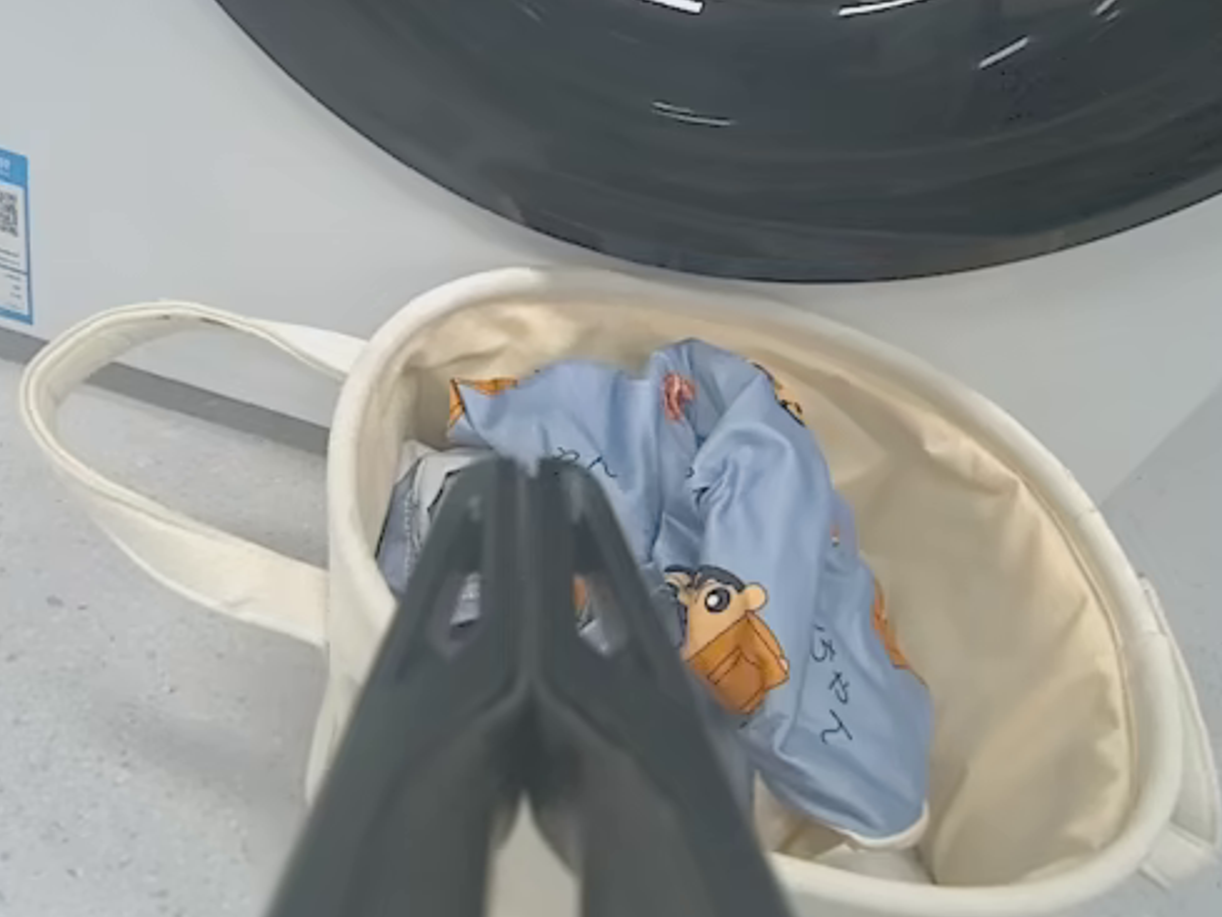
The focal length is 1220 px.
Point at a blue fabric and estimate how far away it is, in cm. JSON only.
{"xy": [698, 448], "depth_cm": 48.2}
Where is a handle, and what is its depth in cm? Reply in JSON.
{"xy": [208, 560], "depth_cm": 41.1}
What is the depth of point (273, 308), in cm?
60.4
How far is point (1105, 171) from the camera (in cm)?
43.4
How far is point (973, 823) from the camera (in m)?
0.48
